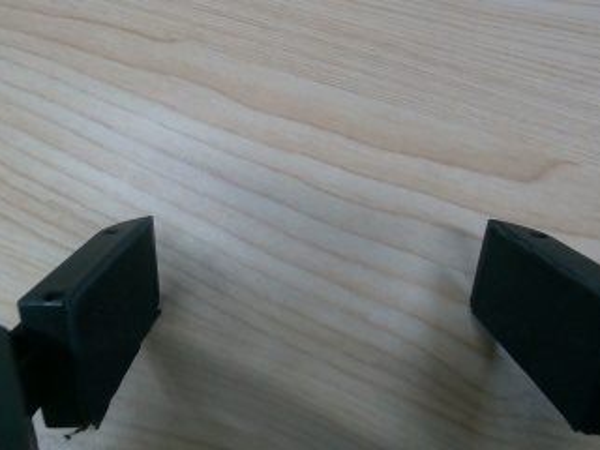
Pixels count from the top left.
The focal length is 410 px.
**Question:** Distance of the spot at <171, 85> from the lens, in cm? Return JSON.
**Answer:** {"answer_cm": 13.4}

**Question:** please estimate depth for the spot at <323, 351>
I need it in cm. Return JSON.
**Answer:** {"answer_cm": 9.6}

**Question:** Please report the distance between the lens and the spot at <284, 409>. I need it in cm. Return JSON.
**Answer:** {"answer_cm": 9.0}

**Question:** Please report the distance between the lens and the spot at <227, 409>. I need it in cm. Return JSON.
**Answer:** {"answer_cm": 8.9}

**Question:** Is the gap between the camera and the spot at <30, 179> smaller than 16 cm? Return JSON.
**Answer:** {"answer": true}

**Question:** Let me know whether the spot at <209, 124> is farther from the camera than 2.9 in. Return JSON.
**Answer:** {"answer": true}

